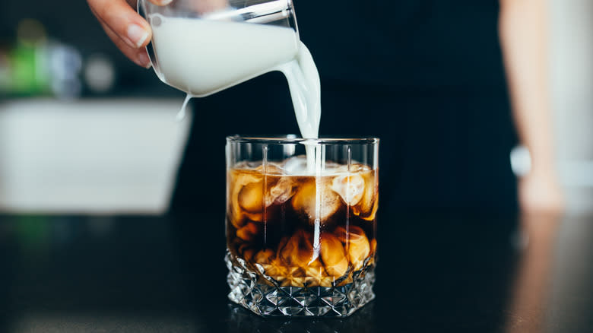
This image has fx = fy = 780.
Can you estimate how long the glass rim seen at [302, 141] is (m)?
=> 0.082 meters
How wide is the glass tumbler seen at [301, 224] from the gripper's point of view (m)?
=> 0.080 meters
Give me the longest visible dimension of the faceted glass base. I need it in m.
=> 0.077 meters
